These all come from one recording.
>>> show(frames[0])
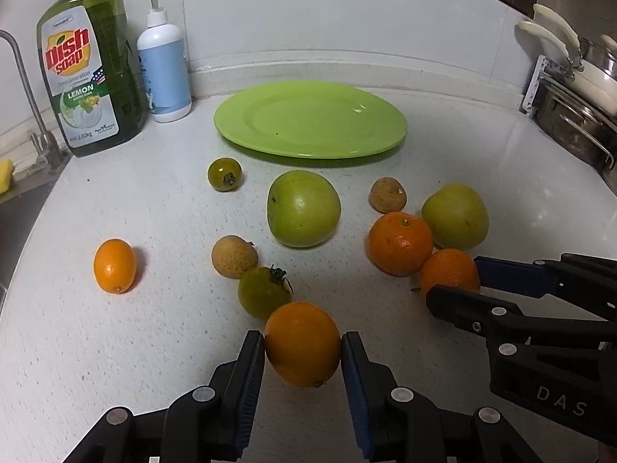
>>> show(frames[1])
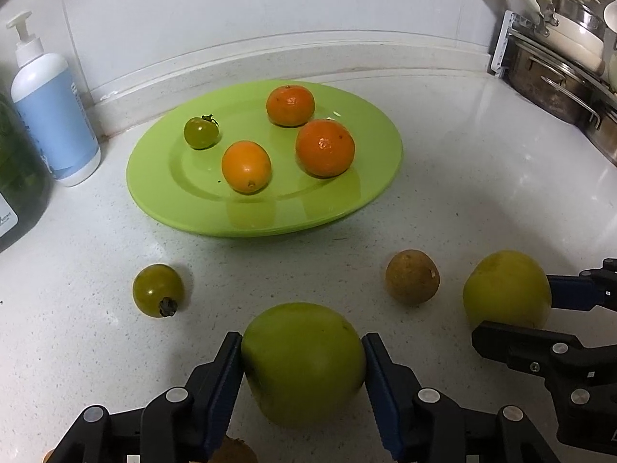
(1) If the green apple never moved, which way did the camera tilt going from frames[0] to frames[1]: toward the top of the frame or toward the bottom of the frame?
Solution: toward the top of the frame
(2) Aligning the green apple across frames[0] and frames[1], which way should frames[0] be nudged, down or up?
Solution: down
